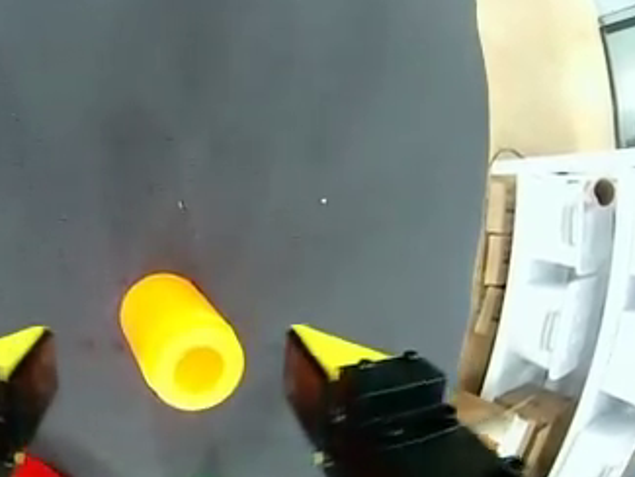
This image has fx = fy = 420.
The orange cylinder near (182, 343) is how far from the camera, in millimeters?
99 mm

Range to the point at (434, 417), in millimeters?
76 mm

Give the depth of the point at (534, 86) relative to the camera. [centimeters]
146.3 cm

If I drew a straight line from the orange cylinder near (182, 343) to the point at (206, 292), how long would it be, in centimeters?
5.3 cm

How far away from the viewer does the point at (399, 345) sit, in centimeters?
20.1 cm

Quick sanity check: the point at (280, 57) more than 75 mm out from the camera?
yes

